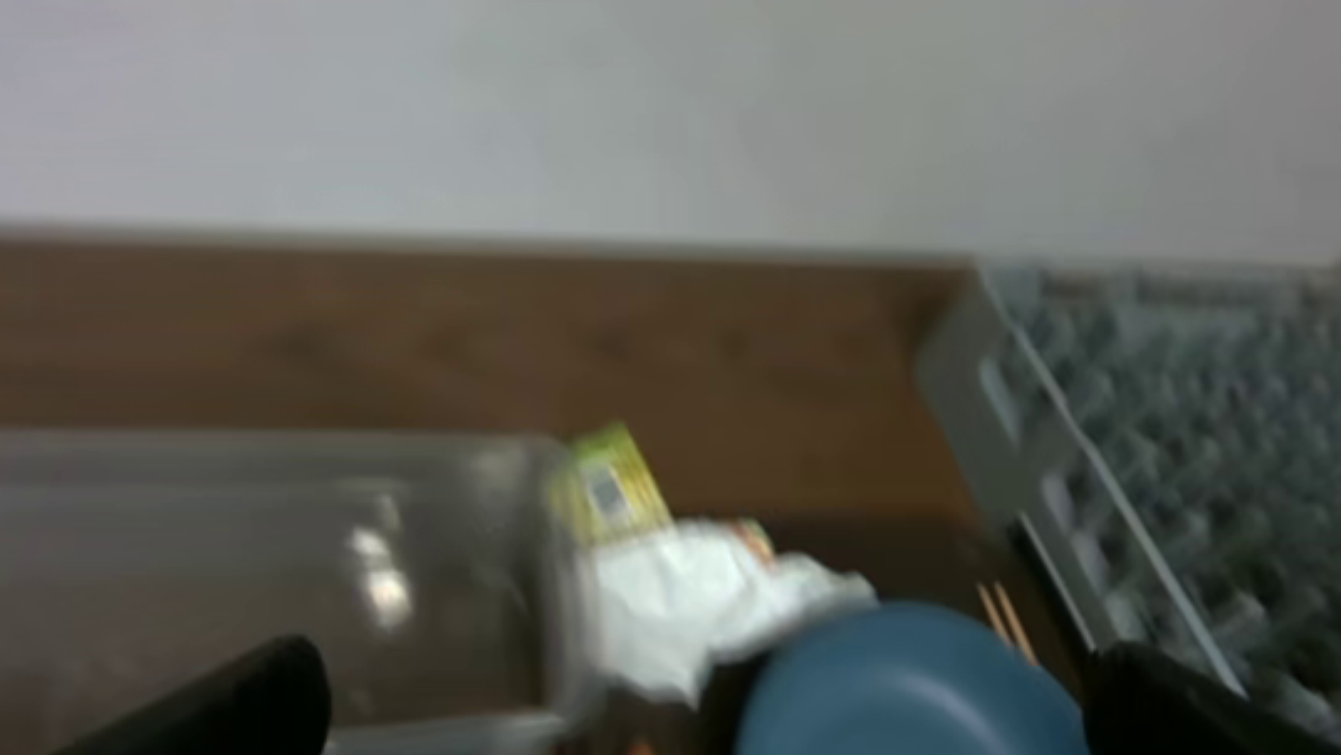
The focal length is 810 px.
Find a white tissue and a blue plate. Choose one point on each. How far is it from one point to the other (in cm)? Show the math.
White tissue: at (698, 600), depth ≈ 41.2 cm
Blue plate: at (909, 743), depth ≈ 42.5 cm
Difference across the image ≈ 13.7 cm
Depth difference = 42.5 - 41.2 = 1.3 cm
Straight-line distance = √(difference across the image² + depth difference²) = √(13.7² + 1.3²) = 13.8 cm
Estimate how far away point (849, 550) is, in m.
0.497
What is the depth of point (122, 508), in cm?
35.0
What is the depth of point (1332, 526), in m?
0.605
